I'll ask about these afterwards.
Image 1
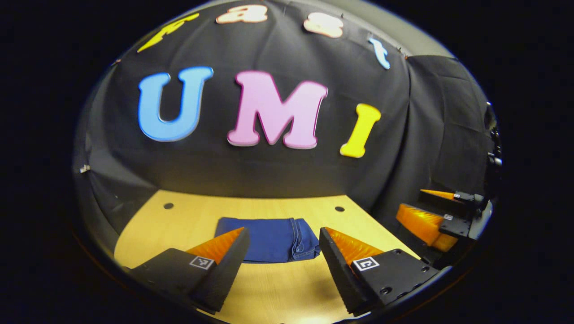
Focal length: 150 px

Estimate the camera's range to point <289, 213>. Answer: Around 588 millimetres.
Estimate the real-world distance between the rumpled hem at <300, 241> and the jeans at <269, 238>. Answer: About 101 millimetres, straight-line.
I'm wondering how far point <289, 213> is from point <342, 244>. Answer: They're about 519 millimetres apart.
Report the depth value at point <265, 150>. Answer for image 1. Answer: The depth is 513 millimetres.
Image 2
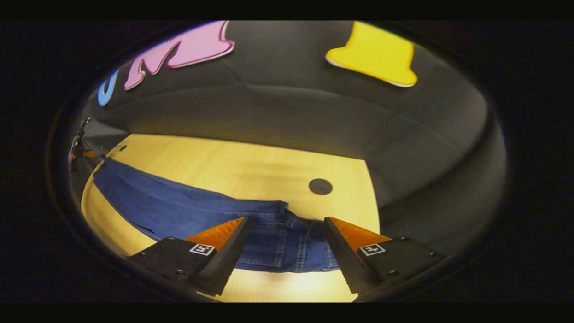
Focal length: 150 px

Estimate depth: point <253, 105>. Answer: The depth is 241 millimetres.
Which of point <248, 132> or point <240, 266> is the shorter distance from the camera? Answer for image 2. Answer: The closer one is point <240, 266>.
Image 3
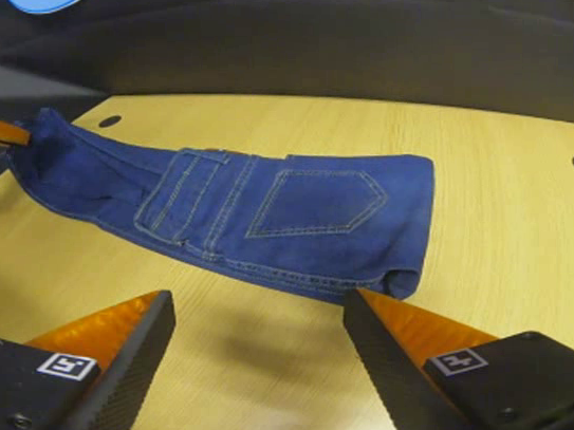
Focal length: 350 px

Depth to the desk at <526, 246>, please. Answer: Around 296 millimetres.
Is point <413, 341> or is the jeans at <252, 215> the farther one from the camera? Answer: Looks like the jeans at <252, 215>.
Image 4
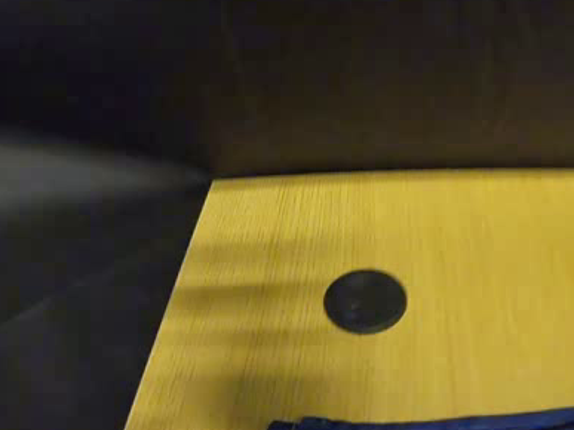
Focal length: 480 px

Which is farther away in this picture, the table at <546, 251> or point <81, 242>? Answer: Point <81, 242> is the more distant one.
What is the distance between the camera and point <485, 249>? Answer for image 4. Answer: Depth: 295 millimetres.
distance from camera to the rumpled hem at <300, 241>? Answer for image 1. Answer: Somewhere near 411 millimetres.
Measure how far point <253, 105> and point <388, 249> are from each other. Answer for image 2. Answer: It comes to 281 millimetres.
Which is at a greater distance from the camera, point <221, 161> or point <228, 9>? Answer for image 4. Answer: It would be point <221, 161>.
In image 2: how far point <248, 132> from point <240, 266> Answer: I get 283 millimetres.
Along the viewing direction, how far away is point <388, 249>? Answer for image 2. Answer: It's roughly 59 millimetres from the lens.
